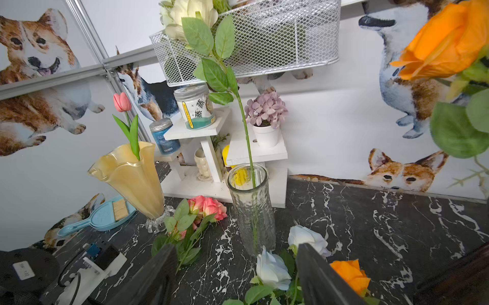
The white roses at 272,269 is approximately 0.069 m in width.
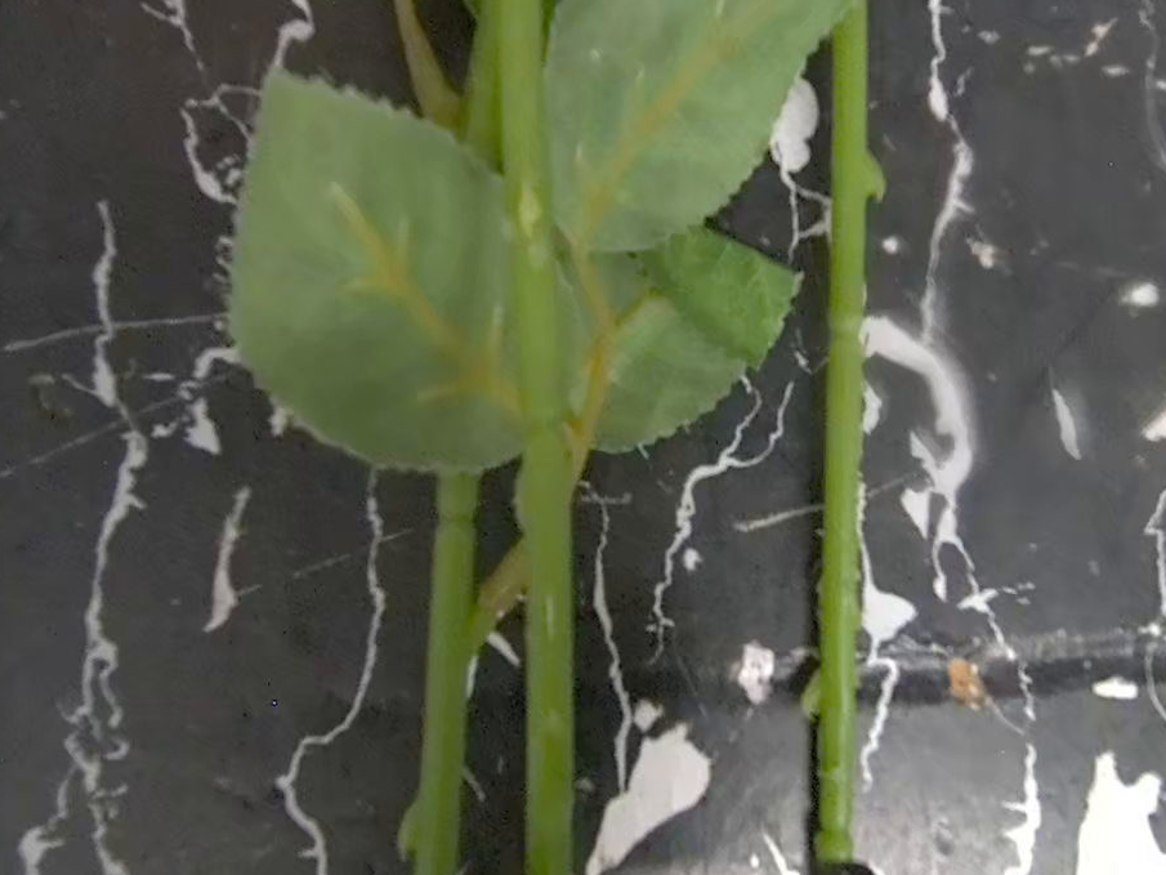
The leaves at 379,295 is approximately 0.028 m in width.
